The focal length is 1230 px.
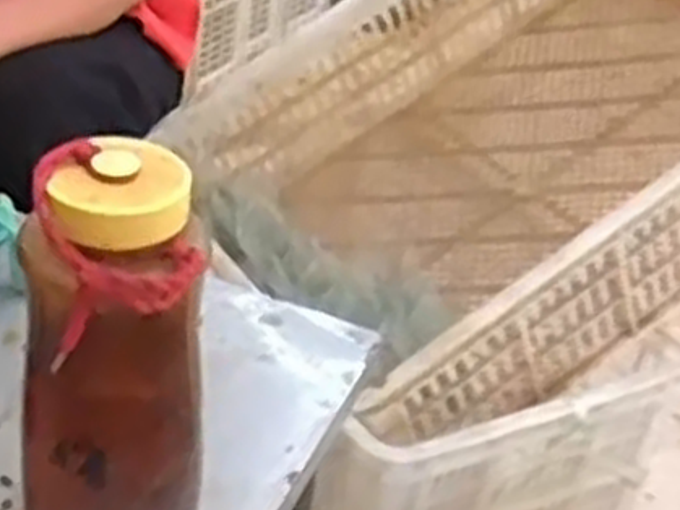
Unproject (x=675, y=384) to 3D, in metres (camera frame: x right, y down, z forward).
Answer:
(0.281, 0.109, 1.050)

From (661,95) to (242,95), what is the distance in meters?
0.434

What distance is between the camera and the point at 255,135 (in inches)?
50.45

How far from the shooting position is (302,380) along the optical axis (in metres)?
0.743

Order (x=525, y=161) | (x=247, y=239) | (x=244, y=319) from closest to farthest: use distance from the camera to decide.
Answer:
(x=244, y=319), (x=247, y=239), (x=525, y=161)

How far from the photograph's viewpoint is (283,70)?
1.274 metres

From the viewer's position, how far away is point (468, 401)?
3.380ft

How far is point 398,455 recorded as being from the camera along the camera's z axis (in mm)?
914

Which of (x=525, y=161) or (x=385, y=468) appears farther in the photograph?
(x=525, y=161)

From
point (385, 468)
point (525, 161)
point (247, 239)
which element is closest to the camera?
point (385, 468)

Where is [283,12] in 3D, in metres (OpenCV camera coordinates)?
(-0.100, -0.426, 2.174)

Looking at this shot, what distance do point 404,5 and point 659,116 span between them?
0.292 metres

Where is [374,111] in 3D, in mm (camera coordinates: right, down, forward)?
(36, -156, 1349)

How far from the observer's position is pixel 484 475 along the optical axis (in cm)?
100.9

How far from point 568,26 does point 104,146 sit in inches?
36.30

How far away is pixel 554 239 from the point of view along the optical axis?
46.87 inches

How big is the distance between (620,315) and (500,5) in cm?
44.2

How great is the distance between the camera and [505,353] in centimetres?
102.2

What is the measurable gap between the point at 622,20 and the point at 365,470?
2.194 ft

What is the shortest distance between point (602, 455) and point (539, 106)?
43.4cm

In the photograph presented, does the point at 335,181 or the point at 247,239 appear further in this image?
the point at 335,181

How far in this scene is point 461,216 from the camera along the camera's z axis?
1.249 meters

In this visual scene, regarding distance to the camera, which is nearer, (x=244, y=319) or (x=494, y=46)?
(x=244, y=319)
